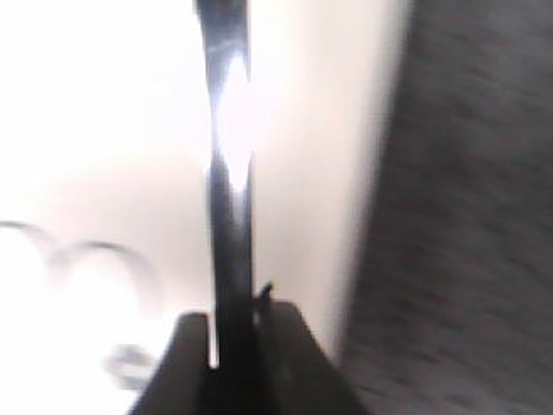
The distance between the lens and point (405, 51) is 183 mm.
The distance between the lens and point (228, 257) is 131 mm.
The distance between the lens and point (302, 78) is 184 mm.
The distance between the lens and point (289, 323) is 110 mm.
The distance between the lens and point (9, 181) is 189 mm.
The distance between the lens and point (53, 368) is 196 mm.
